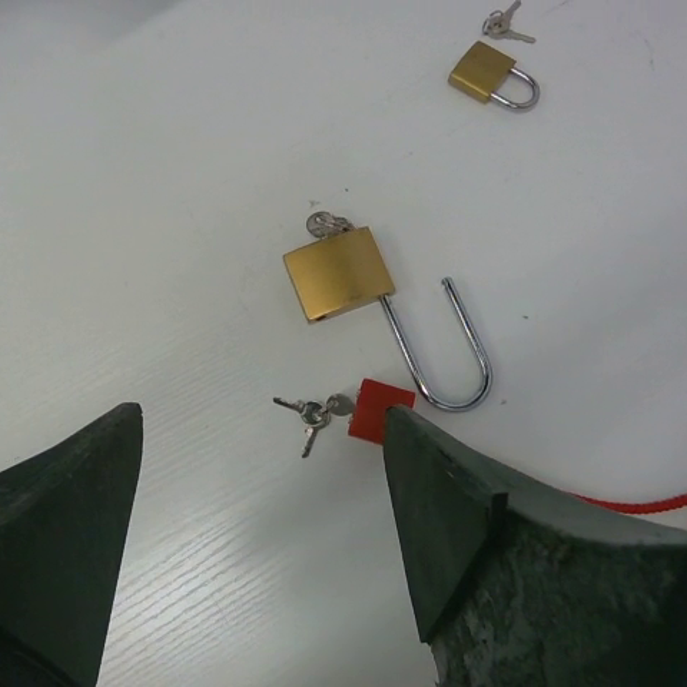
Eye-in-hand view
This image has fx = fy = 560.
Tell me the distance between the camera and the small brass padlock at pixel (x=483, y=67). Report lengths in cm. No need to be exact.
About 38 centimetres

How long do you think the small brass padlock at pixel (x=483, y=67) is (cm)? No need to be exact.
About 6 centimetres

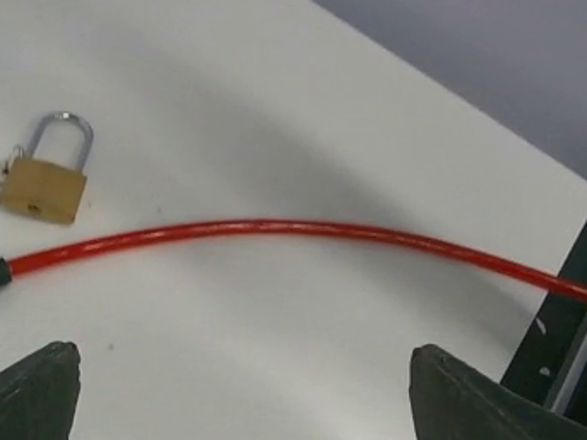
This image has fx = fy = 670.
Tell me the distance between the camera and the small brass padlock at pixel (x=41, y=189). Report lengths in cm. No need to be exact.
About 50 centimetres

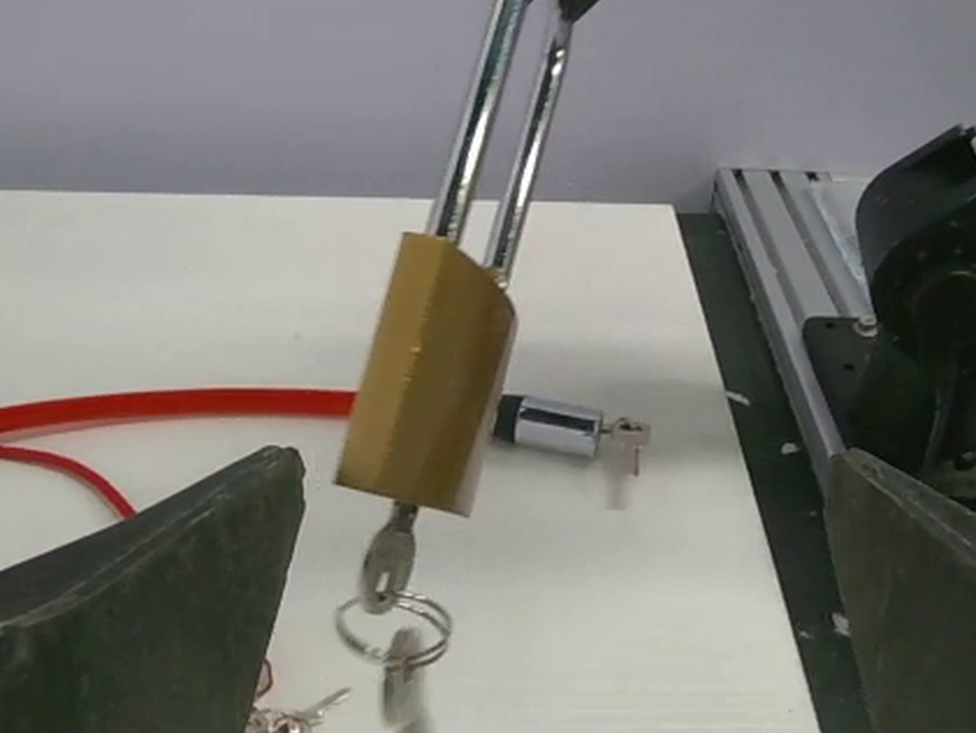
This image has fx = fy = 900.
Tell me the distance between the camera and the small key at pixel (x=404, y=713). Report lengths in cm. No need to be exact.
About 33 centimetres

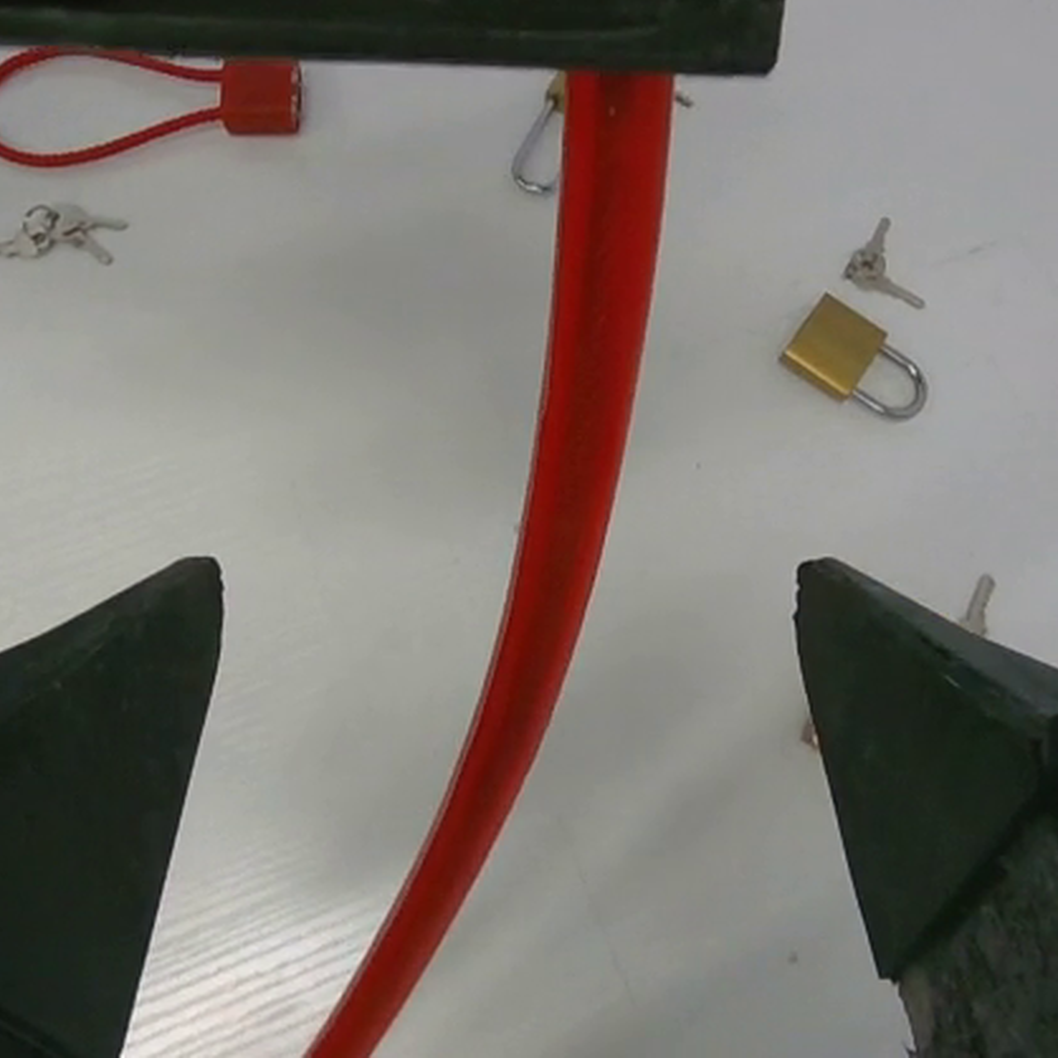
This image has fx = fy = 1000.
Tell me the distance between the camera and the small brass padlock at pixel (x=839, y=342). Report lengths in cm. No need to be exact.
About 40 centimetres

